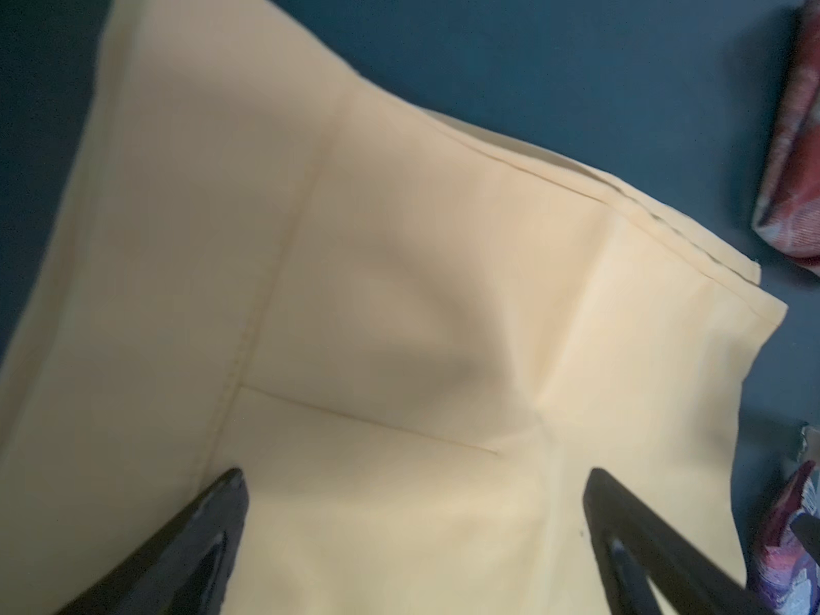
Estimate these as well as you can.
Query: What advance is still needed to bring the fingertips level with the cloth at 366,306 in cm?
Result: Estimated 4.5 cm.
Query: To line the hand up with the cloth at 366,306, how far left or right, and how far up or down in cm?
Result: It needs 1.6 cm left and 3.1 cm up.
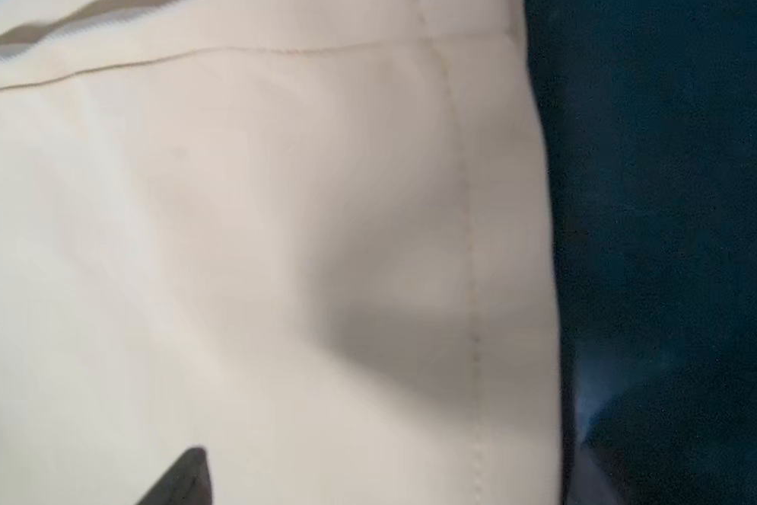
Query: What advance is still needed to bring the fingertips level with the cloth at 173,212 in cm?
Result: Estimated 4.5 cm.
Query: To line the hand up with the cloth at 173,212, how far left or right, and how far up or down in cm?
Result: It needs 4.9 cm left and 2.7 cm up.
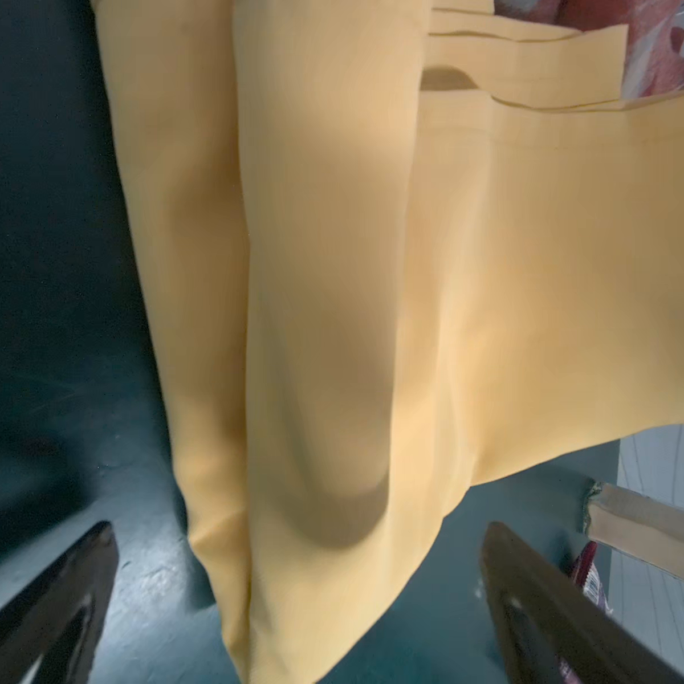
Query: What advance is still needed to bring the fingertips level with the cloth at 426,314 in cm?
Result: Estimated 5.8 cm.
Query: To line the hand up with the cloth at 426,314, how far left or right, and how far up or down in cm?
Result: It needs 4.6 cm right and 3.3 cm up.
